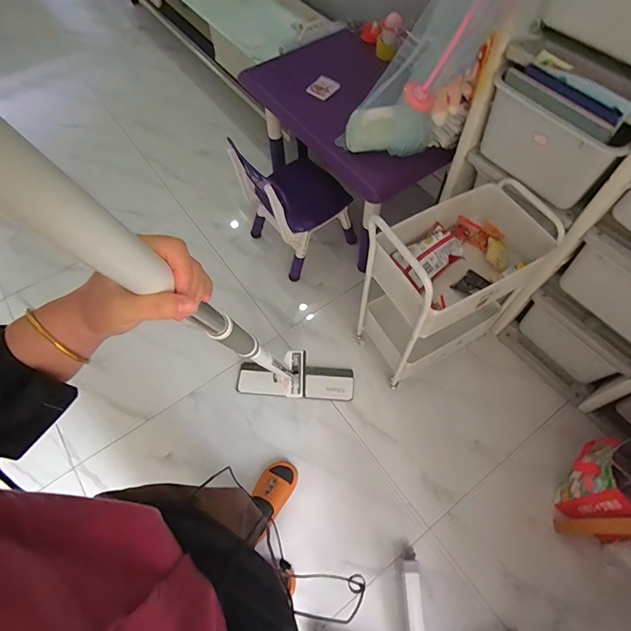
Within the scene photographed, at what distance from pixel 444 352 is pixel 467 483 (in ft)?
1.341

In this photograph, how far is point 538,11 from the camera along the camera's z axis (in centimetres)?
78.0

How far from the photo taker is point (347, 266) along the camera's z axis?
158.0 centimetres

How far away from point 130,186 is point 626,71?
181.0 cm

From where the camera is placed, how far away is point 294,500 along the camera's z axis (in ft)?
4.123

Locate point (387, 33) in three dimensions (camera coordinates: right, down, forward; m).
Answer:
(0.245, -0.962, 1.364)

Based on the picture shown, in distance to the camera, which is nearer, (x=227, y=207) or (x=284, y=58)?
(x=284, y=58)

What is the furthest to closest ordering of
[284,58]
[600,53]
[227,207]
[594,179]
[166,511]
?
[227,207]
[284,58]
[594,179]
[600,53]
[166,511]

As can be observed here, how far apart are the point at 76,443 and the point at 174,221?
3.294 ft

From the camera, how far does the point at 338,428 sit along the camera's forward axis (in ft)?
4.373

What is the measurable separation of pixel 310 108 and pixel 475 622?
1.791m

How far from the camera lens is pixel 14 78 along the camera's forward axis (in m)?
2.163

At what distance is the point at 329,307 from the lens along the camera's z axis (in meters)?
1.551

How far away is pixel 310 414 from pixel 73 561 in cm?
109.1

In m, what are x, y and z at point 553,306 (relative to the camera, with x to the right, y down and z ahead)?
(0.742, -0.028, 1.245)

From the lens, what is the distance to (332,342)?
1.473 meters

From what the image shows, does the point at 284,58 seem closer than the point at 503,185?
No

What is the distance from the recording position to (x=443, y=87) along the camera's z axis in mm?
975

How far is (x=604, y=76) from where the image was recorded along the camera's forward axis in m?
0.787

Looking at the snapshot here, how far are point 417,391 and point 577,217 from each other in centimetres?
70.7

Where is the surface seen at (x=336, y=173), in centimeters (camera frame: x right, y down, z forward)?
(9.0, -61.6, 173.0)

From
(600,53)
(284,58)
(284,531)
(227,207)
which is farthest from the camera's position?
(227,207)

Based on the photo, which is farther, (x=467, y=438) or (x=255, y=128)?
(x=255, y=128)
